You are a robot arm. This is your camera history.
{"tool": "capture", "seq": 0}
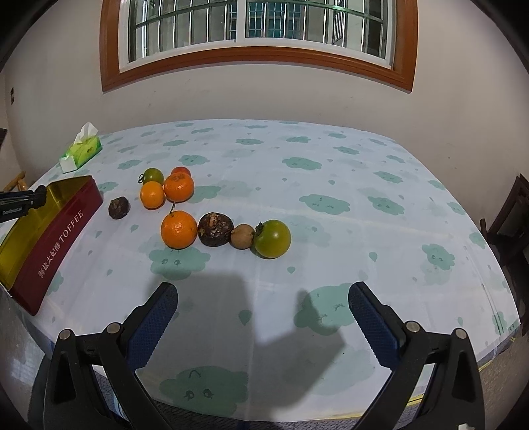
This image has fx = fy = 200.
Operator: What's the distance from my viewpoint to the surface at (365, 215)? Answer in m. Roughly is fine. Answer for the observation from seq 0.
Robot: 0.26 meters.
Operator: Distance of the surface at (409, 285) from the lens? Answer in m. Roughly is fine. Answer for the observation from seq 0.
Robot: 0.17 meters.
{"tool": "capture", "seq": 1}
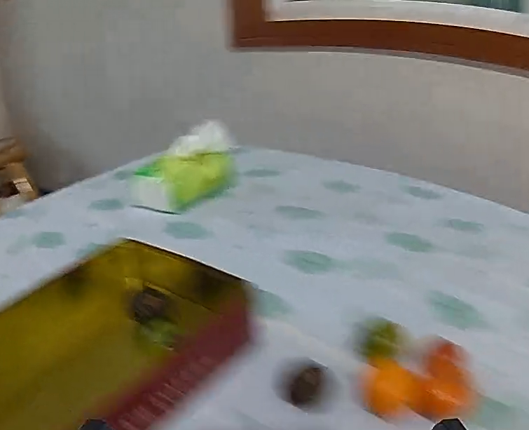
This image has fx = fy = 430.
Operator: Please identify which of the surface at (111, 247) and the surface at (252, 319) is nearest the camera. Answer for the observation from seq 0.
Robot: The surface at (252, 319).
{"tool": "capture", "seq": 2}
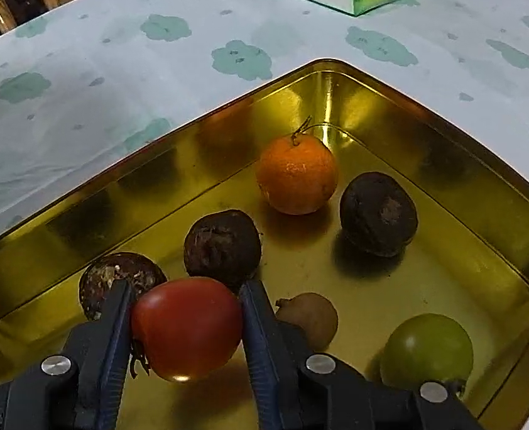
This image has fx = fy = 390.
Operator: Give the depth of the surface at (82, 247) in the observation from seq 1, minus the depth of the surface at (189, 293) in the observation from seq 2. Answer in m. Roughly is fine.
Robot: 0.42 meters.
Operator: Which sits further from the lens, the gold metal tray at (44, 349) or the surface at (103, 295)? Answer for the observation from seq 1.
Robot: The surface at (103, 295).
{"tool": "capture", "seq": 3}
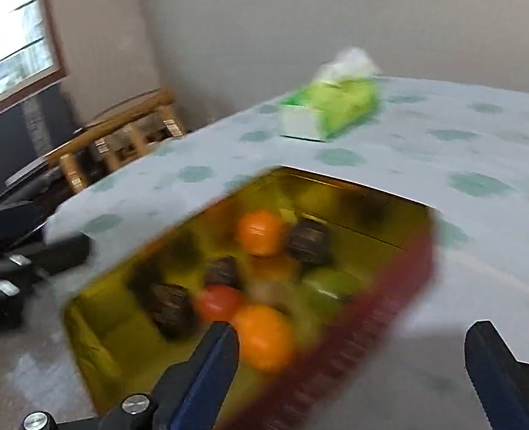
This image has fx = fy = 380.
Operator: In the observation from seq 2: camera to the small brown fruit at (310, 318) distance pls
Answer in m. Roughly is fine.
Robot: 0.14 meters.
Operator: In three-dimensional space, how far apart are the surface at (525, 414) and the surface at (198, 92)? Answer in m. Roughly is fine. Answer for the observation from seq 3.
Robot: 2.38 meters.
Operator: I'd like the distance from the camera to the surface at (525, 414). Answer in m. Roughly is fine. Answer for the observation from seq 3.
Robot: 0.06 meters.
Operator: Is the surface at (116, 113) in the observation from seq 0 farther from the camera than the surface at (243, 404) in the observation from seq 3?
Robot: Yes.
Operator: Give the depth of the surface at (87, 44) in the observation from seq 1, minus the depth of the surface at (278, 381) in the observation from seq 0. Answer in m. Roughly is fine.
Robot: 1.51 meters.
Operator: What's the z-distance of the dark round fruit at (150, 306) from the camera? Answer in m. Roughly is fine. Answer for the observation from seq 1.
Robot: 0.36 meters.
